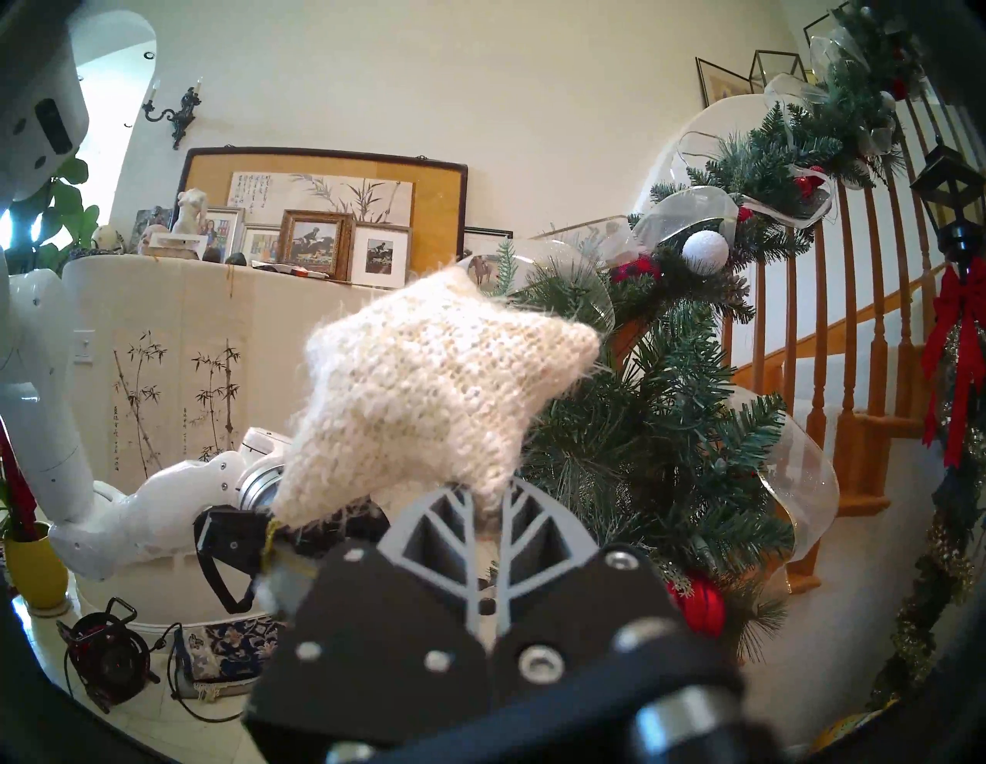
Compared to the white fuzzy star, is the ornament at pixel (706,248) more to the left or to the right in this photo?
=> right
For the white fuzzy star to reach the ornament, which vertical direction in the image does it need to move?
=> up
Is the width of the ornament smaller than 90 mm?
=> yes
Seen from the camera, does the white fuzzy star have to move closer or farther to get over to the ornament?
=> farther
